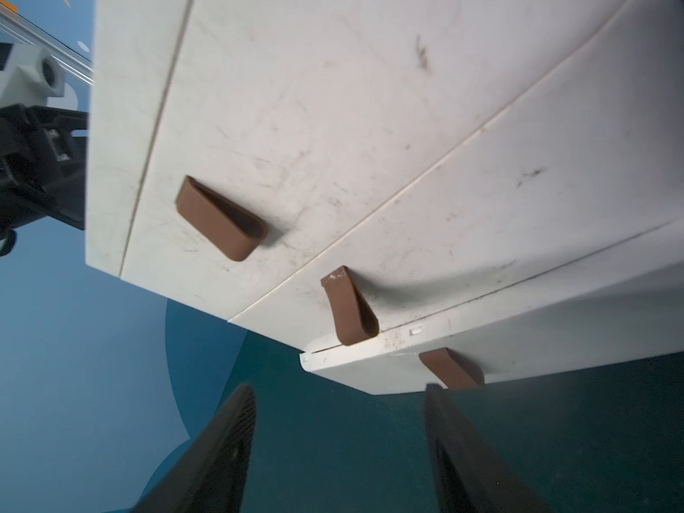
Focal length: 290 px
Q1. The spot at pixel 133,66 and the spot at pixel 416,361: which is further from the camera?
A1. spot at pixel 416,361

Q2. The spot at pixel 647,447 is how far from the camera? [cm] Digits only.
A2. 13.8

Q3. Report the point-to-point distance between the spot at pixel 133,66 and the spot at pixel 588,250. [cm] Digits only.
A3. 16.1

Q4. In this picture, how far from the camera is the spot at pixel 452,71? [cm] Digits only.
A4. 6.8

